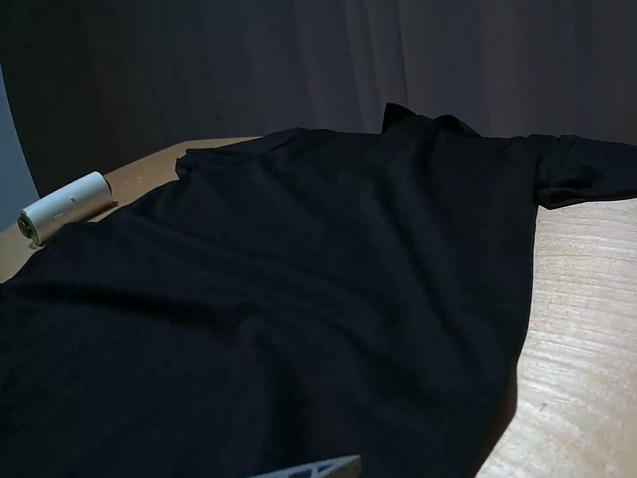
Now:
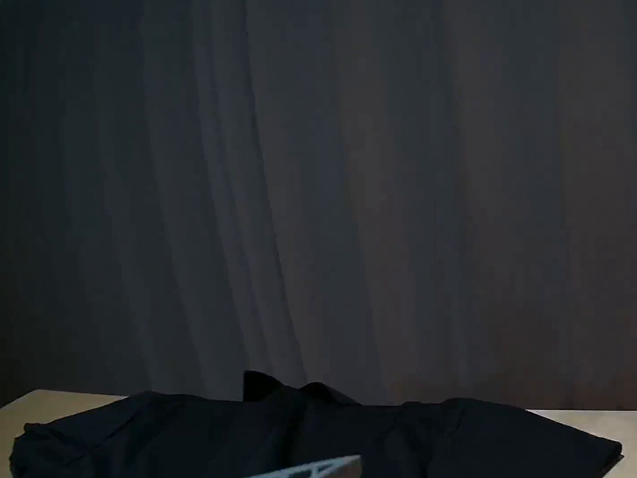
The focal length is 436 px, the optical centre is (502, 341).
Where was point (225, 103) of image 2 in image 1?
out of view
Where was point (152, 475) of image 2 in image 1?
[314, 165]
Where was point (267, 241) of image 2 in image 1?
[390, 30]
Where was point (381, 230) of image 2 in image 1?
[501, 21]
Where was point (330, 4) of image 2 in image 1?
out of view
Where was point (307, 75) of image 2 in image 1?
out of view
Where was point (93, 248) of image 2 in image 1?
[222, 43]
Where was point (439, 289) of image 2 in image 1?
[552, 86]
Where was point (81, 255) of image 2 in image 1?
[209, 51]
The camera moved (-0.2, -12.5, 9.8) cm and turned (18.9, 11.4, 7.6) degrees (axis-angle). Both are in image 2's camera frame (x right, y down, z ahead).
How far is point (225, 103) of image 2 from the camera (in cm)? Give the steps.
In image 1: out of view, so can't triangulate
Depth by eye ≈ 92.2 cm
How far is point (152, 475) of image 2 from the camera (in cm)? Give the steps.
In image 1: (314, 165)
Lens distortion: too large to triangulate
Depth by eye ≈ 34.1 cm
